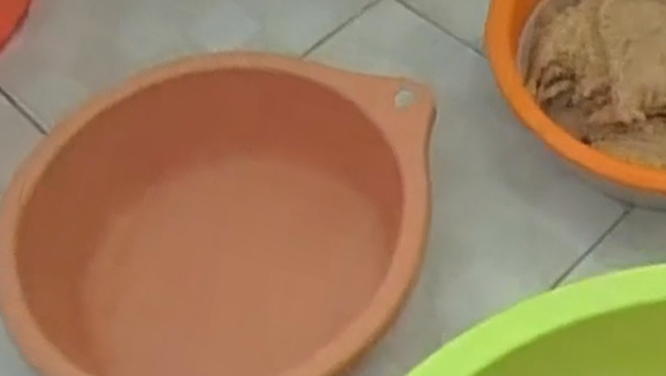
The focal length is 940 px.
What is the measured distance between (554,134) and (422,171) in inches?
3.83

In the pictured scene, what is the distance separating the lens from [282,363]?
60.9cm

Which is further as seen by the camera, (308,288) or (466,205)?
(466,205)

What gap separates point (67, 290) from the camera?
61.1cm

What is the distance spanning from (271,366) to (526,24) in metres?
0.325

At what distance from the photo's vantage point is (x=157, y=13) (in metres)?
0.859

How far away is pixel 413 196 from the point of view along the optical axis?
1.881 ft

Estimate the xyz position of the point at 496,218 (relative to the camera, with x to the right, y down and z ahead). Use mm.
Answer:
(124, 23, 706)

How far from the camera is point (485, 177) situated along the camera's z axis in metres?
0.690

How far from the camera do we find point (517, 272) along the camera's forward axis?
72.6 centimetres

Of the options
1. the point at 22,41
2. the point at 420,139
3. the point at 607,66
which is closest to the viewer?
the point at 420,139

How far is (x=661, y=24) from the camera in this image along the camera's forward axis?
66.5cm

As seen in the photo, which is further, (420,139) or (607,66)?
(607,66)

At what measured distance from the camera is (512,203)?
0.695 m

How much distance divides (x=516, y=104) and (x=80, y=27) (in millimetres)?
408

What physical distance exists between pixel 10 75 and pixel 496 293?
0.449 m

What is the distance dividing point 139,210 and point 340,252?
0.134 meters

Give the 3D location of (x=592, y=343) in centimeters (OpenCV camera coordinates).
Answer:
(12.6, 7.6, 45.1)

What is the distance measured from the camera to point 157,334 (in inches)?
24.30

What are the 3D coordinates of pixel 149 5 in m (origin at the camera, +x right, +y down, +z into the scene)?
(-0.166, -0.165, 0.864)

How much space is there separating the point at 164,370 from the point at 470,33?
1.244 ft

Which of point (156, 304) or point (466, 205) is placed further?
point (466, 205)

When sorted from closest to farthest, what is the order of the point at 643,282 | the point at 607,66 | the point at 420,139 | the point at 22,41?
1. the point at 643,282
2. the point at 420,139
3. the point at 607,66
4. the point at 22,41
